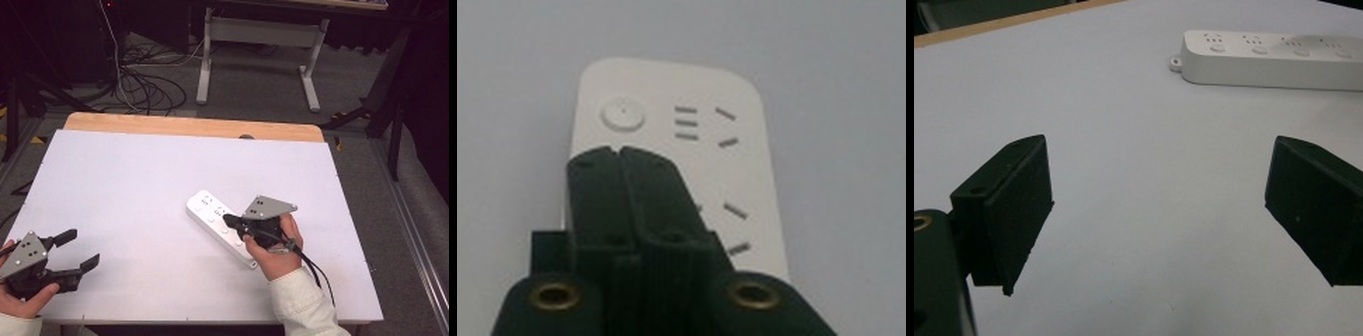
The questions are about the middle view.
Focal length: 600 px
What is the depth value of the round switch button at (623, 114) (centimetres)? 20.8
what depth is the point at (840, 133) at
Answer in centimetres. 28.0
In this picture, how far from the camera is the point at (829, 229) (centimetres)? 24.3
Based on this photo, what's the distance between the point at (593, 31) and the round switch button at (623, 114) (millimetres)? 96
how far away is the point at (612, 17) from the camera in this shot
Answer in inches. 11.8
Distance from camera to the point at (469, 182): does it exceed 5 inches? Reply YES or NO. YES.
